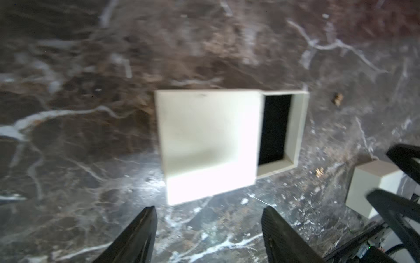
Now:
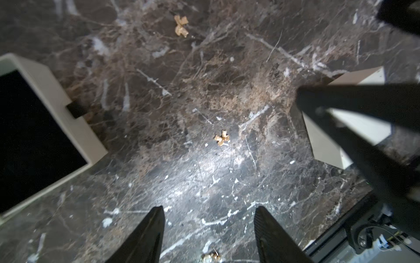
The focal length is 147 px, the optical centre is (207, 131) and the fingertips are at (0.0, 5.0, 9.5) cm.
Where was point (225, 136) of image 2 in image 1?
[321, 171]
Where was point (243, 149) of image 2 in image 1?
[322, 183]
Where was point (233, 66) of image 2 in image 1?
[343, 132]
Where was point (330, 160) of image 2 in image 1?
[359, 209]
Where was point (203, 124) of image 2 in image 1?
[316, 159]
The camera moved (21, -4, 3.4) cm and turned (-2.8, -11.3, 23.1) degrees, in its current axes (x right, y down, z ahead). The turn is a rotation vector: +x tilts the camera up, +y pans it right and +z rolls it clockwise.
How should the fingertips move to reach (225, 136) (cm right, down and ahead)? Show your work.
In image 1: (321, 171)
Lens distortion: small
Without the rotation = (321, 171) rotated by (2.8, 11.3, -23.1) degrees = (383, 107)
Disparity in x = 383 - 225 = 158 px
Pixels from centre = 383 - 207 = 176 px
Depth = (focal length × move right - pixels from centre × move ahead) / disparity = (147 × 21 - 176 × 3.4) / 158 = (3087 - 598.4) / 158 = 2488.6 / 158 = 15.8 cm
Right of the camera = (x - centre x) × depth / focal length = (225 - 207) × 15.8 / 147 = 1.9 cm
Down from the camera = (y - centre y) × depth / focal length = (136 - 131) × 15.8 / 147 = 0.5 cm
From the fingertips = (right, down, depth) - fingertips = (1.9, 0.5, 15.8) - (0.0, 5.0, 9.5) = (1.9, -4.5, 6.3) cm
Would closing now pinch that exact spot? no
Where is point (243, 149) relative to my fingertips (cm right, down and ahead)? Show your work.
In image 1: (322, 183)
Lens distortion: small
Without the rotation = (322, 183) rotated by (2.8, 11.3, -23.1) degrees = (389, 120)
Disparity in x = 389 - 243 = 146 px
Pixels from centre = 389 - 207 = 182 px
Depth = (focal length × move right - pixels from centre × move ahead) / disparity = (147 × 21 - 182 × 3.4) / 146 = (3087 - 618.8) / 146 = 2468.2 / 146 = 16.9 cm
Right of the camera ≈ 4.1 cm
Down from the camera ≈ 1.9 cm
From the fingertips = (right, down, depth) - fingertips = (4.1, 1.9, 16.9) - (0.0, 5.0, 9.5) = (4.1, -3.1, 7.4) cm
Would closing now pinch that exact spot? no
